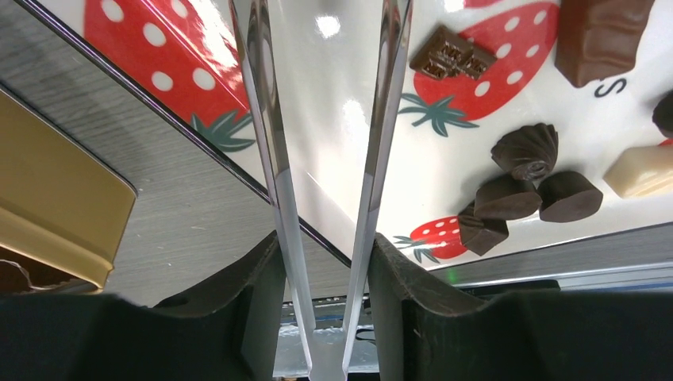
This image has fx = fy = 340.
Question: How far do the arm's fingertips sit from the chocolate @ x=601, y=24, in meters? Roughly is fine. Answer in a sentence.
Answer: The distance from the fingertips to the chocolate @ x=601, y=24 is 0.12 meters.

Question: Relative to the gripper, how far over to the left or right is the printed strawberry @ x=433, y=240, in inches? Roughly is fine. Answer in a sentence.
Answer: The left-right offset of the printed strawberry @ x=433, y=240 with respect to the end effector is 3 inches to the right.

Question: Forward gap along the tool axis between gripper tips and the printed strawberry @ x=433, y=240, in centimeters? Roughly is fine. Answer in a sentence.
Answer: Along the gripper's pointing direction, the printed strawberry @ x=433, y=240 lies ahead of the fingertips by 5 centimeters.

